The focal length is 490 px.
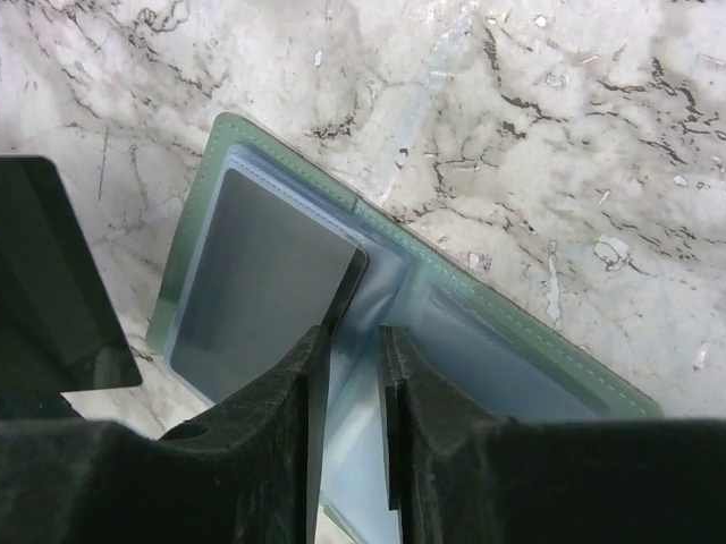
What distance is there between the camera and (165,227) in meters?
0.199

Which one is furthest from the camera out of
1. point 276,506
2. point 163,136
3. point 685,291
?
point 163,136

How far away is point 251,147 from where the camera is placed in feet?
0.550

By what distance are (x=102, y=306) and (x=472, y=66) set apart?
0.117 meters

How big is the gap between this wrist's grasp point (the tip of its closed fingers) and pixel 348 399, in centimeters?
2.6

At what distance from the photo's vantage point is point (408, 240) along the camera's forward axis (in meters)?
0.145

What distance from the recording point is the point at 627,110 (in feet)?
0.361

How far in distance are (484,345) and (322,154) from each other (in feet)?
0.248

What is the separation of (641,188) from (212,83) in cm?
13.9

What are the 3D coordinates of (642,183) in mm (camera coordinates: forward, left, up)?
(111, -65, 21)

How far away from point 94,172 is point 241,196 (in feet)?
0.286

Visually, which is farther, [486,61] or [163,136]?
[163,136]

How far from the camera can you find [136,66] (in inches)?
7.42

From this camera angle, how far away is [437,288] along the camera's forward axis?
0.142m

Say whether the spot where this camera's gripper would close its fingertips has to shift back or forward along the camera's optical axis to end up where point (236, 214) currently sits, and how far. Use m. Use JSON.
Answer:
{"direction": "forward", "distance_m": 0.024}

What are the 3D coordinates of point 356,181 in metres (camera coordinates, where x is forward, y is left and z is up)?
(0.150, 0.002, 0.027)

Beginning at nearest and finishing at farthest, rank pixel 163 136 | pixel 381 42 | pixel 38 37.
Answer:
pixel 381 42, pixel 163 136, pixel 38 37

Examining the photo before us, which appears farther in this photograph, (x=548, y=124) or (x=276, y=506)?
(x=548, y=124)

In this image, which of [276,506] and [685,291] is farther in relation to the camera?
[685,291]

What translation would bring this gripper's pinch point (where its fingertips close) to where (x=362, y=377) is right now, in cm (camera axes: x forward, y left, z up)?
(0.9, -0.2, -1.5)

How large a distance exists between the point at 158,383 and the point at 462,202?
163 millimetres

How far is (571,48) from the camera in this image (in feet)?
0.372

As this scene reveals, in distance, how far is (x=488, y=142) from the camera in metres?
0.127

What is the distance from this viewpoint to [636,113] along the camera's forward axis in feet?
0.359

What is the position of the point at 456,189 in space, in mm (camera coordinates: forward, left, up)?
(135, -26, 23)

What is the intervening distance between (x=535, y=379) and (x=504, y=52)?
0.085 m

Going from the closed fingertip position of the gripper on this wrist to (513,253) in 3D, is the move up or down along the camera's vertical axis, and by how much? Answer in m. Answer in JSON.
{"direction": "up", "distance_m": 0.024}
